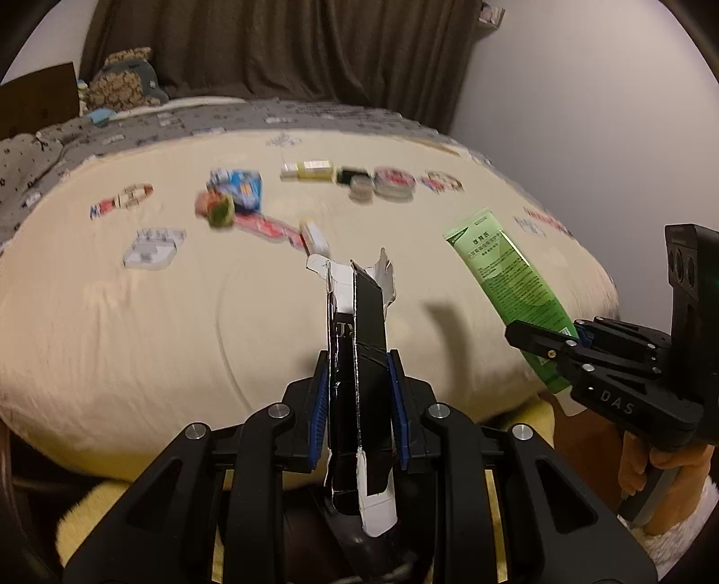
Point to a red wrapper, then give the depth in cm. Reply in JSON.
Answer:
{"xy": [270, 227], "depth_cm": 29.0}

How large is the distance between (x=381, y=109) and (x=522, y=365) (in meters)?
1.448

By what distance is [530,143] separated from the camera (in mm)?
1234

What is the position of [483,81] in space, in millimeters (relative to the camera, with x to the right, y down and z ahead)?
(856, -1439, 1370)

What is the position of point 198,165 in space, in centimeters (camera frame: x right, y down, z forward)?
(-28.7, -22.0, 39.8)

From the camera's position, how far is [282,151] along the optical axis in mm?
480

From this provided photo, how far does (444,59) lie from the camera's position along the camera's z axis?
132.7cm

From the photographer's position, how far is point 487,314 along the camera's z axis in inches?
10.30

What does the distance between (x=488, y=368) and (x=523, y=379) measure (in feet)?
0.314

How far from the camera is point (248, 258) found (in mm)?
248

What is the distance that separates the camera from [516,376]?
27.8 cm

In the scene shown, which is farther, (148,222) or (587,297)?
(587,297)

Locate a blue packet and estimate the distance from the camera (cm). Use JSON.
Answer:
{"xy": [238, 187], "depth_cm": 31.1}

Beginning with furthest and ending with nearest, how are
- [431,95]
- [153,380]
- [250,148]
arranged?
[431,95]
[250,148]
[153,380]

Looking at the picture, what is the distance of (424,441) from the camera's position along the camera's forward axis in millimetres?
69

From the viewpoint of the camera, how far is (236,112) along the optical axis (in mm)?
742

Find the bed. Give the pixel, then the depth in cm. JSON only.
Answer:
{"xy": [135, 337], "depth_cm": 16.3}

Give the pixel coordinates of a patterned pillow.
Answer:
(122, 83)

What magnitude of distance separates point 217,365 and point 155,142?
0.660 metres

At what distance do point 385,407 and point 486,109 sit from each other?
2024 millimetres

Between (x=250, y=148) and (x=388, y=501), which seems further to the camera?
(x=250, y=148)
